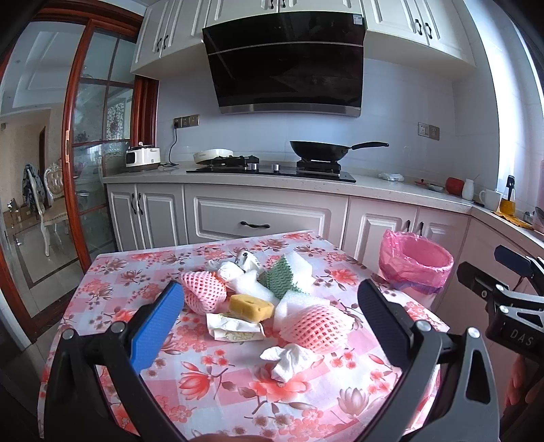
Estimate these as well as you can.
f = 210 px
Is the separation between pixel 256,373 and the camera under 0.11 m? no
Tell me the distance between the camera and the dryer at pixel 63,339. not in frame
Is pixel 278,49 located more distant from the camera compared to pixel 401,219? yes
